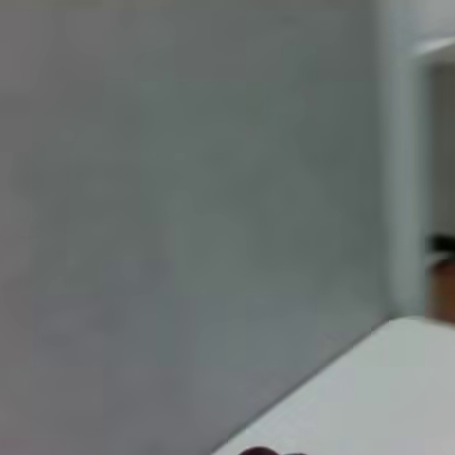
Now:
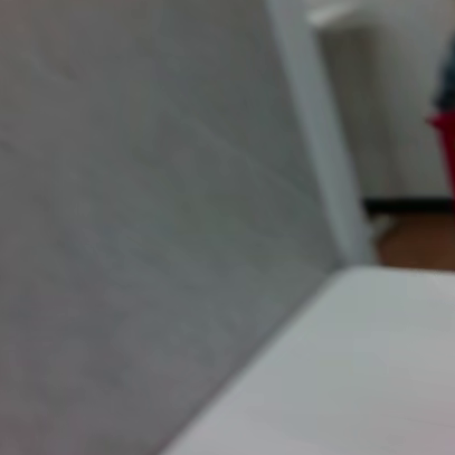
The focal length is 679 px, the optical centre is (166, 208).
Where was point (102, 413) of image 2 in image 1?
[183, 409]
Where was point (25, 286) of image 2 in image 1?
[138, 288]
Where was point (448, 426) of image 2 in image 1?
out of view
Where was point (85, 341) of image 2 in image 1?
[179, 343]
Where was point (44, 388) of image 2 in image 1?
[139, 379]
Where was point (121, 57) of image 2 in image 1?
[251, 92]
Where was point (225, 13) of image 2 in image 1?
[349, 58]
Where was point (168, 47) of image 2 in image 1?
[293, 86]
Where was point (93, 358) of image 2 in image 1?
[183, 359]
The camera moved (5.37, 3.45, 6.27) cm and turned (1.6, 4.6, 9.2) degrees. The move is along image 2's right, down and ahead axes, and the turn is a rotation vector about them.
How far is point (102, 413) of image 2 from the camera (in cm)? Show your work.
In image 1: (183, 409)
Lens distortion: small
With the camera's turn undone = (183, 409) rotated by (-1.6, -4.6, -9.2) degrees = (162, 429)
Disparity in x = 162 - 102 = 60 px
Pixels from centre = 162 - 166 = -4 px
Depth = (focal length * move right - pixels from centre * move ahead) / disparity = (679 * 5.37 - (-4) * 6.27) / 60 = (3646.23 - (-25.08)) / 60 = 3671.31 / 60 = 61.2 cm
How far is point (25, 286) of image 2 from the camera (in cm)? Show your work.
In image 1: (138, 288)
Lens distortion: small
With the camera's turn undone = (138, 288) rotated by (-1.6, -4.6, -9.2) degrees = (98, 316)
Disparity in x = 98 - 25 = 73 px
Pixels from centre = 98 - 166 = -68 px
Depth = (focal length * move right - pixels from centre * move ahead) / disparity = (679 * 5.37 - (-68) * 6.27) / 73 = (3646.23 - (-426.36)) / 73 = 4072.59 / 73 = 55.8 cm
